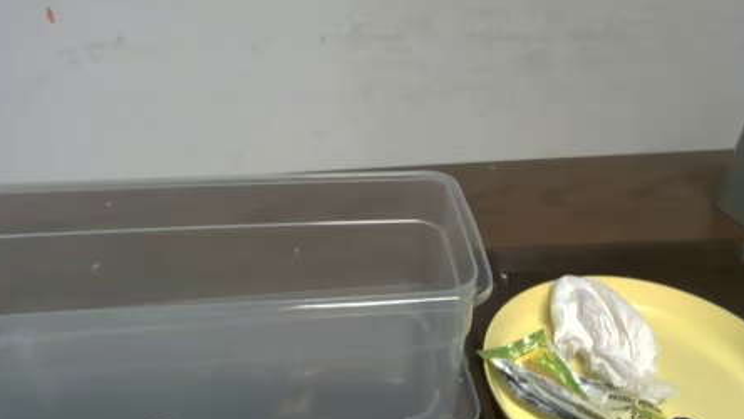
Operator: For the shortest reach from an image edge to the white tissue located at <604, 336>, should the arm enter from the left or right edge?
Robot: right
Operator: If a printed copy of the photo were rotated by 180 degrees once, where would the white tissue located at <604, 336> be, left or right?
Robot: left
